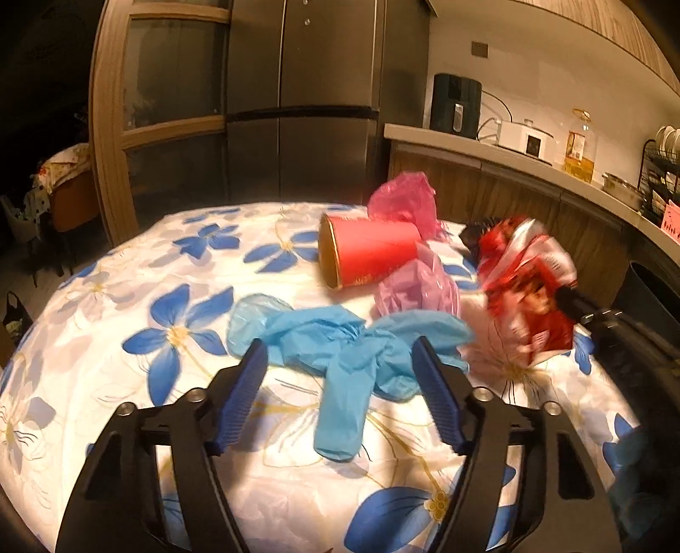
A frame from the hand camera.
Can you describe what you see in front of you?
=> My gripper is open over a table holding a crumpled light blue plastic item, a red cup on its side, pink and lilac plastic bags, and a shiny red wrapper, with kitchen counters and a fridge behind.
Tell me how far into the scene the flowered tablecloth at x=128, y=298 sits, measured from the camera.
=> I'd say 7.2 inches.
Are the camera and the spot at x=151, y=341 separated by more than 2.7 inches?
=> yes
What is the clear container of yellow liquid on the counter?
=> A bottle of what looks like cooking oil
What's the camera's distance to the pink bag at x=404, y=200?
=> Close to 11.9 inches.
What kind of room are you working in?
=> A kitchen
